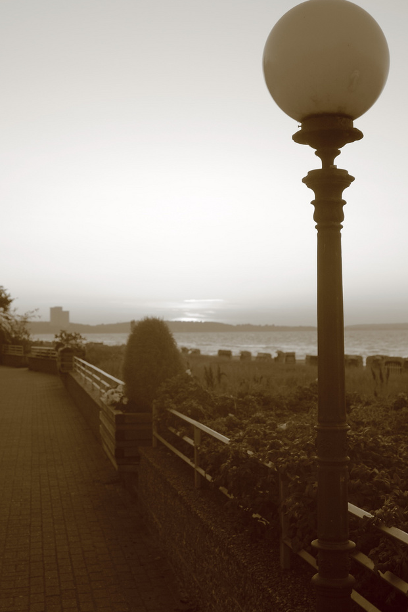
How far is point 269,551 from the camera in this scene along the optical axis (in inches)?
154

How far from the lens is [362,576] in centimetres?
295

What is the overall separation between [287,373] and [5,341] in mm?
30751

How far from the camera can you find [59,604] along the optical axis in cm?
489

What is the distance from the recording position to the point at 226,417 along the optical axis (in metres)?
6.67

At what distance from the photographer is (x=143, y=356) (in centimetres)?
819

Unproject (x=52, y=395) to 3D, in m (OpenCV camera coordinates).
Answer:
(-5.12, 3.04, 20.88)

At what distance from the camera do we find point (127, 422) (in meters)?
7.87

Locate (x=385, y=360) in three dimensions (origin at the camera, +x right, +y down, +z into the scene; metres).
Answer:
(8.10, 2.44, 27.25)

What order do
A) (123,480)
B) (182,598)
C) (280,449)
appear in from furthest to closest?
(123,480), (182,598), (280,449)

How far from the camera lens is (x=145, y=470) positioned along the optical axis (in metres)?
7.33

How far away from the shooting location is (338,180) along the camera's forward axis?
2.77 meters

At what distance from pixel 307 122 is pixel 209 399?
540 centimetres

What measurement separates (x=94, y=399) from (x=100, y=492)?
4.35 meters

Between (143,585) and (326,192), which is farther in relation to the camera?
(143,585)

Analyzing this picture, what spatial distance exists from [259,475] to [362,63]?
8.77 ft

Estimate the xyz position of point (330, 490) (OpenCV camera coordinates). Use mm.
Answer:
(538, 785, 2588)

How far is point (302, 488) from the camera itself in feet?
11.8

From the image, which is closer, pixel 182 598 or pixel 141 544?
pixel 182 598

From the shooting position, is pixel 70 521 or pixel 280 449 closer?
pixel 280 449

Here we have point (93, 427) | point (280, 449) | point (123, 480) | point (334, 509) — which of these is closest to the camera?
point (334, 509)

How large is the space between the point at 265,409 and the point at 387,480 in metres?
5.17

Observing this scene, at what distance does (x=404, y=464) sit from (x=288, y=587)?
1.52m
